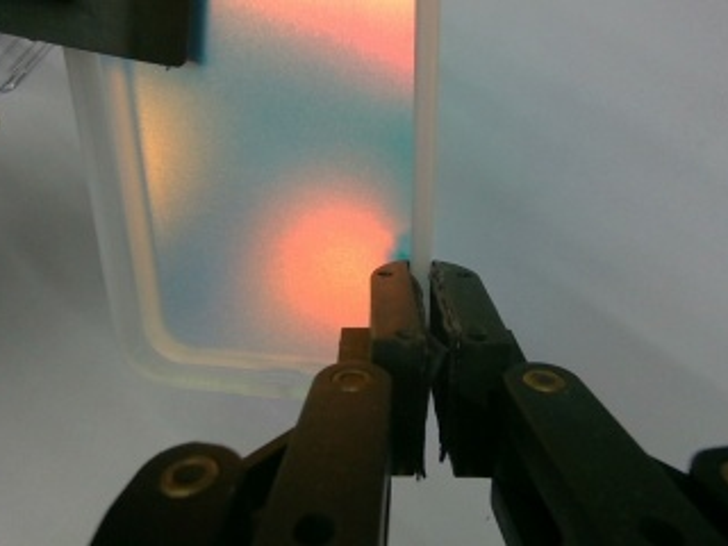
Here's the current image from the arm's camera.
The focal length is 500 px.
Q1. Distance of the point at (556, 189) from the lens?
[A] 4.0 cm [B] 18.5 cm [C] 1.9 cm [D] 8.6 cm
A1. B

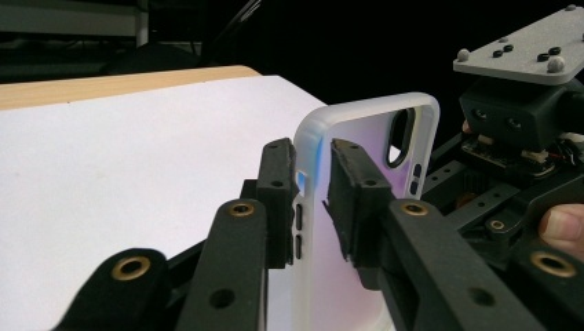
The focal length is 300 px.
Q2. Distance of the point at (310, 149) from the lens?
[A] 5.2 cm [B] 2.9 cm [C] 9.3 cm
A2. C

